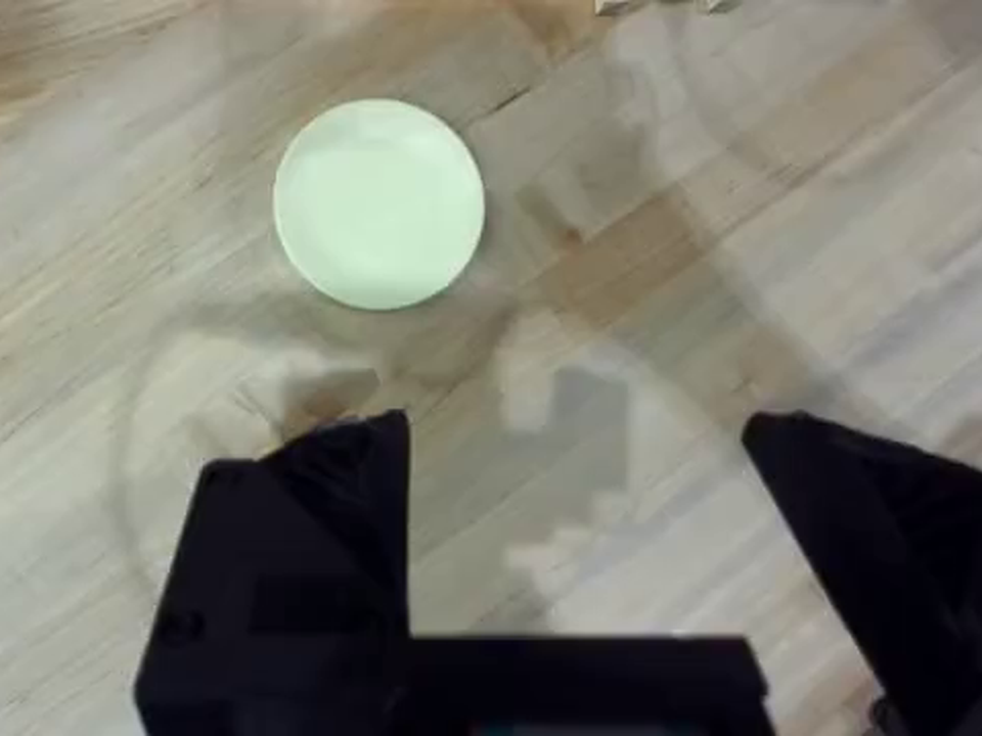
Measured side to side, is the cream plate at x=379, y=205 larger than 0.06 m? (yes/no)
Yes

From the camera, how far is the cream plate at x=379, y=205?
0.410 m

